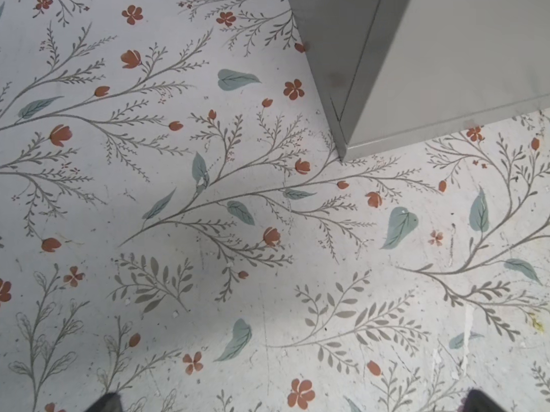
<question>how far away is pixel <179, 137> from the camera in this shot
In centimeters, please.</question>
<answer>25.4 cm.</answer>
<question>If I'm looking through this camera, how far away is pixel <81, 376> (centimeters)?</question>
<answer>20.9 cm.</answer>
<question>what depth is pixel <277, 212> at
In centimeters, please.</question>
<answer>23.8 cm.</answer>
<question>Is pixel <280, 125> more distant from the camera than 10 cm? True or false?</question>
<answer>True.</answer>
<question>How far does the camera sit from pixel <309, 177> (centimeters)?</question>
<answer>24.6 cm.</answer>
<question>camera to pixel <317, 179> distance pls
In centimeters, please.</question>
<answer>24.6 cm.</answer>
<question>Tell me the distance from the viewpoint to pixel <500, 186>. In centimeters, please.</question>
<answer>24.5 cm.</answer>
